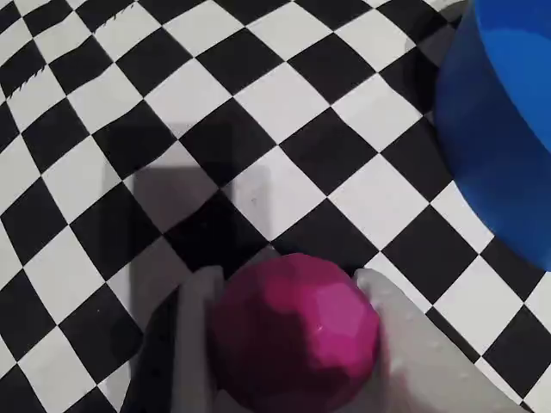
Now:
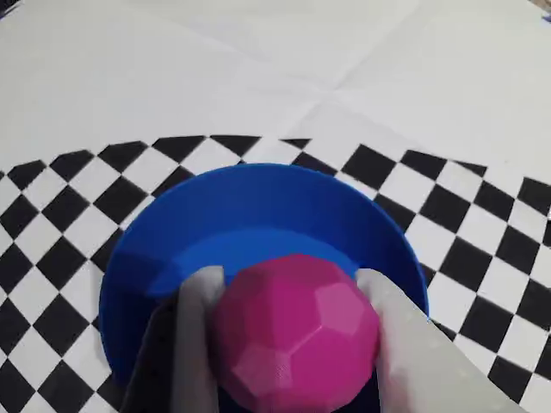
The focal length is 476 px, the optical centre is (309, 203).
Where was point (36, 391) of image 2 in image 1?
[275, 144]
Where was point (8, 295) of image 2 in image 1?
[242, 26]
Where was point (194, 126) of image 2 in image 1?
out of view
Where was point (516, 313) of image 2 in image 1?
out of view
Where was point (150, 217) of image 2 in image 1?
out of view
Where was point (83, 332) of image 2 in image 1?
[366, 79]
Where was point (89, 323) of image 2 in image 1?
[375, 72]
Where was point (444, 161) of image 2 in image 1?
out of view
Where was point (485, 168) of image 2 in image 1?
out of view
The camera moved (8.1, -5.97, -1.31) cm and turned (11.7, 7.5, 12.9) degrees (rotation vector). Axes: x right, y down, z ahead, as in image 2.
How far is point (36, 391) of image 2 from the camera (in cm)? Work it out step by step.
Same point in image 1: (275, 144)
Lens distortion: too large to triangulate
Estimated depth: about 14.0 cm
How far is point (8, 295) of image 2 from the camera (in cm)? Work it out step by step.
Same point in image 1: (242, 26)
Lens distortion: too large to triangulate
Estimated depth: about 16.0 cm
